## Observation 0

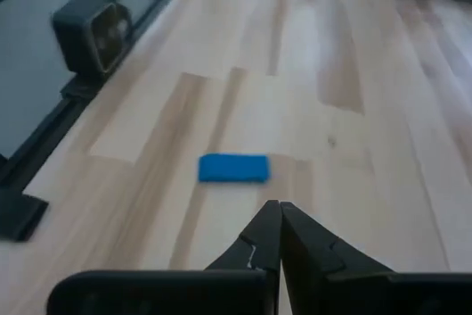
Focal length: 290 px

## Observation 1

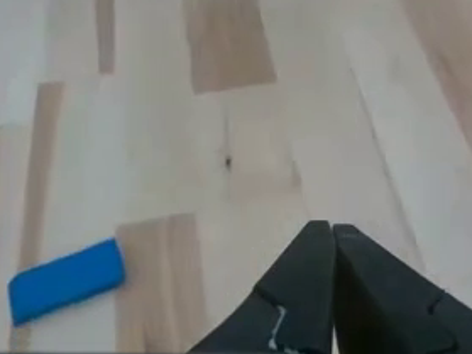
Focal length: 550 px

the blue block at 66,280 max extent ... 4.9 cm
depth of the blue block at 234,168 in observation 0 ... 20.3 cm
